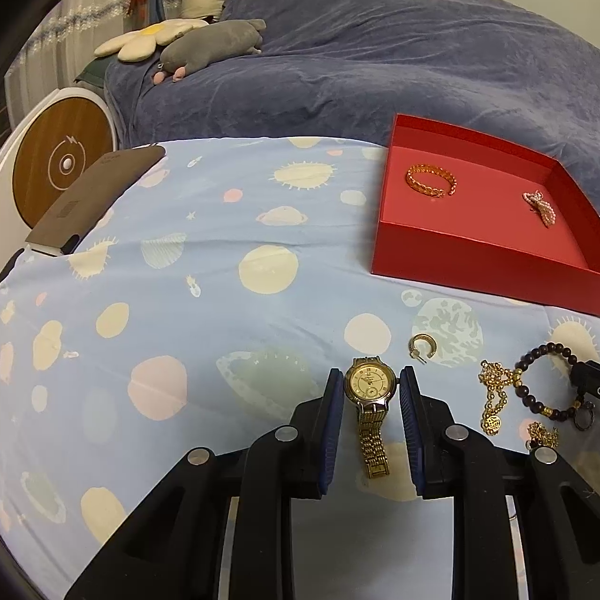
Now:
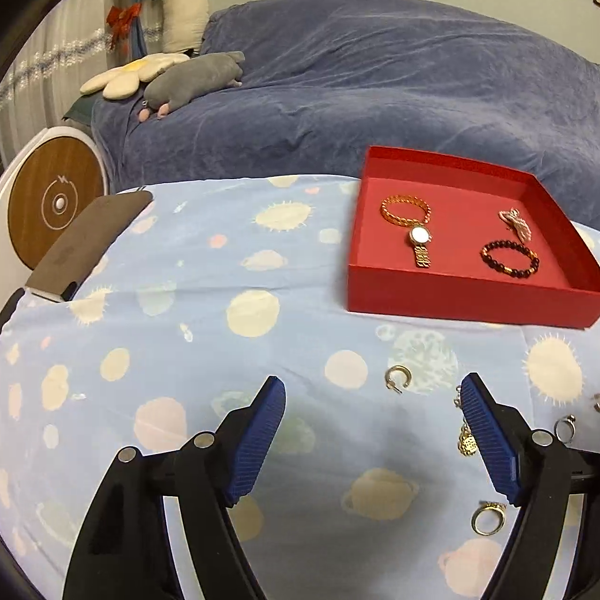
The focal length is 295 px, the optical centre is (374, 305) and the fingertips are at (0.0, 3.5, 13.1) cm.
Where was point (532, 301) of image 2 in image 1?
[559, 280]
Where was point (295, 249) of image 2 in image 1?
[316, 207]
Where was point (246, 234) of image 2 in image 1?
[263, 190]
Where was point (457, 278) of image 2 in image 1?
[489, 246]
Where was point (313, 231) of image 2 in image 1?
[335, 191]
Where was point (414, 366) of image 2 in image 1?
[440, 336]
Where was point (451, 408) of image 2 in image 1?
[476, 384]
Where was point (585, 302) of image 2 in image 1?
out of view
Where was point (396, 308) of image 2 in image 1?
[423, 274]
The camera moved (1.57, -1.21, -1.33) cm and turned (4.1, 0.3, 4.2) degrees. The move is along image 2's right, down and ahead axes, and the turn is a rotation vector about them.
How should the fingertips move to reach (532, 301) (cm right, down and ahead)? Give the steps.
In image 1: (559, 280)
Lens distortion: too large to triangulate
Depth ≈ 20.9 cm
Right of the camera ≈ 12.5 cm
Down from the camera ≈ -0.4 cm
Offset = (right, down, depth) - fingertips = (12.5, -0.4, 20.9) - (0.0, 3.5, 13.1) = (12.5, -3.9, 7.8) cm
Between the fingers? no
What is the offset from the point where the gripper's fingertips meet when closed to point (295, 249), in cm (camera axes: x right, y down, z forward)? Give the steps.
In image 1: (316, 207)
Lens distortion: too large to triangulate
Depth ≈ 26.9 cm
Right of the camera ≈ -7.5 cm
Down from the camera ≈ -5.4 cm
Offset = (right, down, depth) - fingertips = (-7.5, -5.4, 26.9) - (0.0, 3.5, 13.1) = (-7.5, -8.9, 13.8) cm
Between the fingers? no
